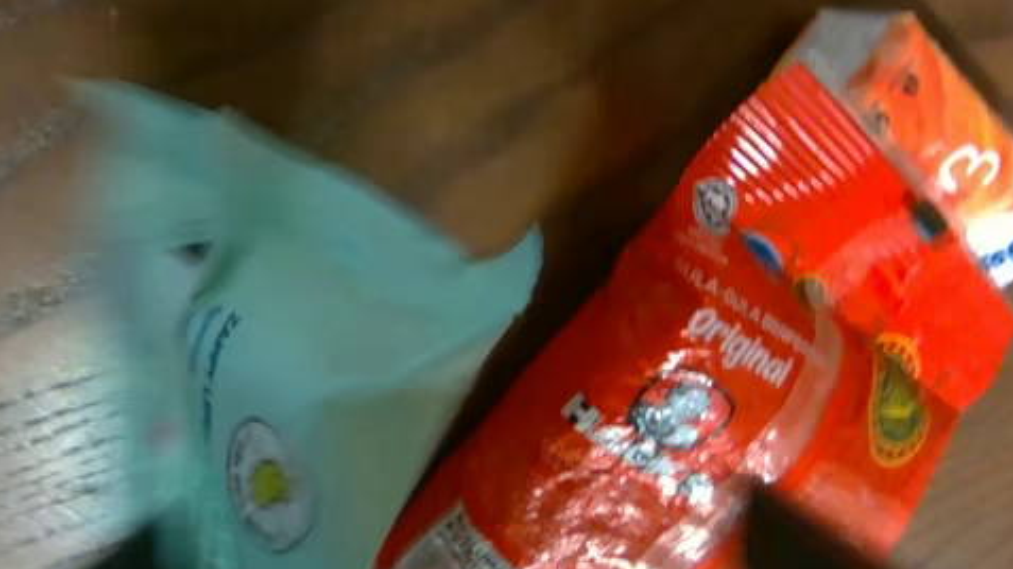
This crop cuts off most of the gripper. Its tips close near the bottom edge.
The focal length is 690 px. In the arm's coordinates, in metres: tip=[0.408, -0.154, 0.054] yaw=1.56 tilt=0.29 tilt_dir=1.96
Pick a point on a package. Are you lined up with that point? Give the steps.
Package: pixel (871, 52)
Spot straight below the gripper: (390, 392)
Gap right in the picture ≈ 0.088 m
Gap up in the picture ≈ 0.066 m
Picture right, in the arm's axes = (cos(yaw), sin(yaw)) = (cos(1.56), sin(1.56)) = (0.011, 1.000)
Picture up, in the arm's axes = (-sin(yaw), cos(yaw)) = (-1.000, 0.011)
Move = gap right * picture right + gap up * picture up = 0.088 * (0.011, 1.000) + 0.066 * (-1.000, 0.011) = (-0.065, 0.089) m
New position = tip + move = (0.408, -0.154) + (-0.065, 0.089) = (0.343, -0.065) m
Distance to move = sqrt((-0.065)^2 + 0.089^2) = 0.110 m
Lined up (within 0.02 m)? 0.110 >= 0.02, so no
